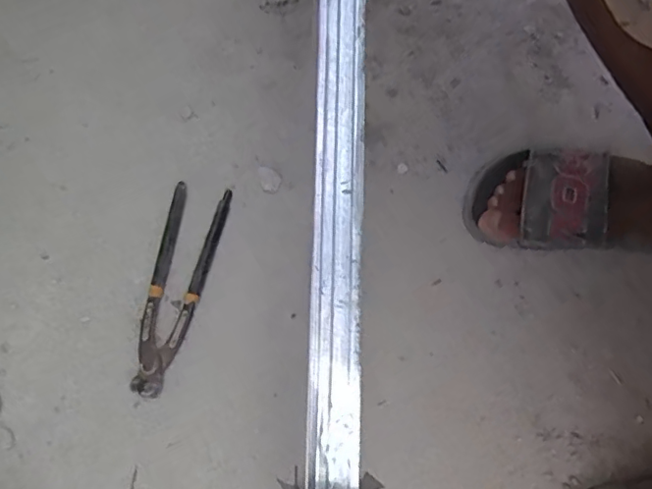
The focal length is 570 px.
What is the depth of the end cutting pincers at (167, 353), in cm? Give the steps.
Opposite edges: (224, 191), (155, 398)
True size ≈ 21.7 cm
Apparent size = √((224 − 155)² + (398 − 191)²) = 218 px
Depth = focal length × true size ÷ apparent size = 570 × 21.7 ÷ 218 = 56.7 cm
